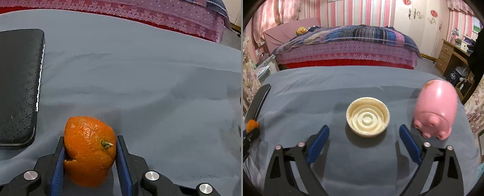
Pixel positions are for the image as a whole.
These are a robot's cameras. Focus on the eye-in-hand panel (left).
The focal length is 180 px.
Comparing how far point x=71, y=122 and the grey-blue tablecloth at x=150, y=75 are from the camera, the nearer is point x=71, y=122.
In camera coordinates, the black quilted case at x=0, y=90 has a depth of 13.4 cm.
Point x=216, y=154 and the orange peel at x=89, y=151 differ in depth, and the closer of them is the orange peel at x=89, y=151.
